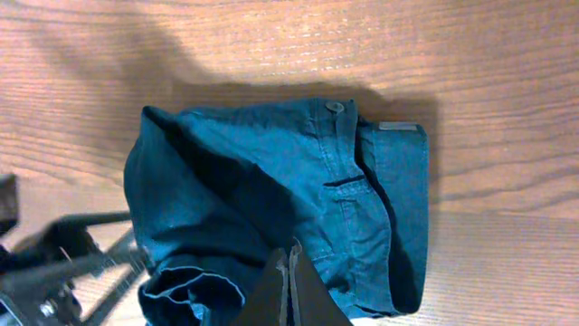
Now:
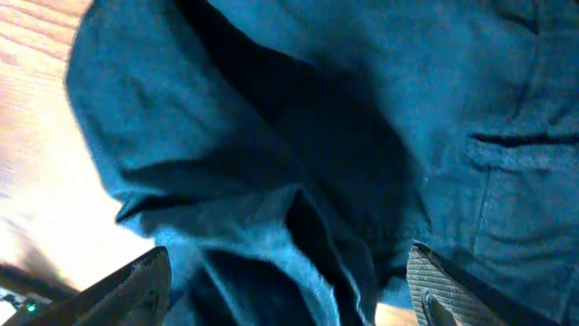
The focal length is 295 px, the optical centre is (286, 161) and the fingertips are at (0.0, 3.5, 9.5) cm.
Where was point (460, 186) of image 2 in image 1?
[334, 216]
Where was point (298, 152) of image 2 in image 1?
[247, 214]
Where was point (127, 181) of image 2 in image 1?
[156, 242]
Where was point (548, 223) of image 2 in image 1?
[376, 224]
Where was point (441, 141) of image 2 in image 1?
[313, 191]
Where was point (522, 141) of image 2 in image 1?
[341, 182]
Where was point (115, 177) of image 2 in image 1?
[149, 240]
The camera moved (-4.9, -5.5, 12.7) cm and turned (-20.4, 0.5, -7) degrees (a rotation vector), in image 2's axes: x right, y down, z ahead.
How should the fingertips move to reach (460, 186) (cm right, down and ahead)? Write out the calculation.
Same point in image 1: (334, 216)
Lens distortion: small
Corrected for the turn = (334, 216) rotated by (20.4, -0.5, 7) degrees = (331, 115)
Disparity in x = 331 − 460 = -129 px
Pixels from centre = 331 − 286 = 45 px
Depth = (focal length × move right − pixels from centre × move ahead) ÷ disparity = (295 × (-4.9) − 45 × 12.7) ÷ (-129) = (-1445.5 − 571.5) ÷ (-129) = -2017 ÷ (-129) = 15.6 cm
Right of the camera = (x − centre x) × depth ÷ focal length = (460 − 286) × 15.6 ÷ 295 = 9.2 cm
Down from the camera = (y − centre y) × depth ÷ focal length = (186 − 161) × 15.6 ÷ 295 = 1.3 cm
From the fingertips = (right, down, depth) − fingertips = (9.2, 1.3, 15.6) − (0.0, 3.5, 9.5) = (9.2, -2.2, 6.1) cm
Between the fingers? no
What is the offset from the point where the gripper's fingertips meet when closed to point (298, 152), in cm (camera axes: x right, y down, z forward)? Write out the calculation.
Same point in image 1: (247, 214)
Lens distortion: small
Corrected for the turn = (247, 214) rotated by (20.4, -0.5, 7) degrees = (245, 103)
Disparity in x = 245 − 298 = -53 px
Pixels from centre = 245 − 286 = -41 px
Depth = (focal length × move right − pixels from centre × move ahead) ÷ disparity = (295 × (-4.9) − (-41) × 12.7) ÷ (-53) = (-1445.5 − (-520.7)) ÷ (-53) = -924.8 ÷ (-53) = 17.4 cm
Right of the camera = (x − centre x) × depth ÷ focal length = (298 − 286) × 17.4 ÷ 295 = 0.7 cm
Down from the camera = (y − centre y) × depth ÷ focal length = (152 − 161) × 17.4 ÷ 295 = -0.5 cm
From the fingertips = (right, down, depth) − fingertips = (0.7, -0.5, 17.4) − (0.0, 3.5, 9.5) = (0.7, -4.0, 7.9) cm
Between the fingers? no
